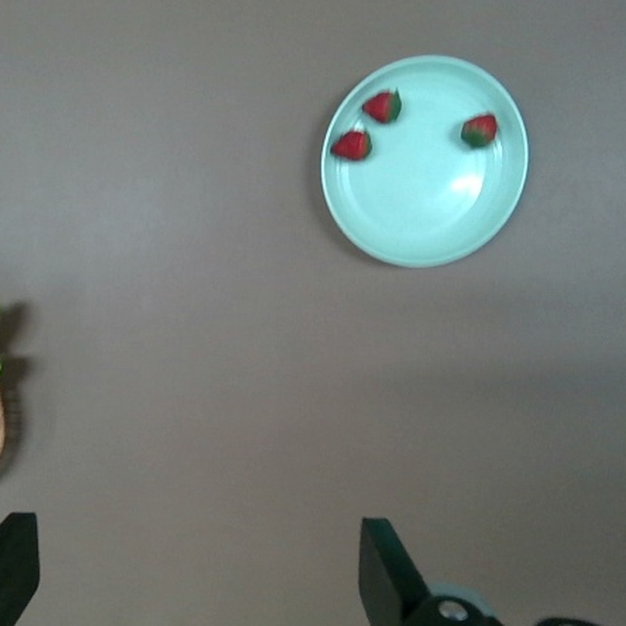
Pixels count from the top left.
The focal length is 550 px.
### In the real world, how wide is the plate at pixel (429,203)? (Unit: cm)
Approx. 20.0 centimeters.

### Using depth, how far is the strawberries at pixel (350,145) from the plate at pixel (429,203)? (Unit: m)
Approx. 0.103 meters.

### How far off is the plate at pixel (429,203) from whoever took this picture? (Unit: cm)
Approx. 56.0 centimeters.

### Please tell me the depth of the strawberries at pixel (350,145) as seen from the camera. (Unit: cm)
Approx. 53.7 centimeters.

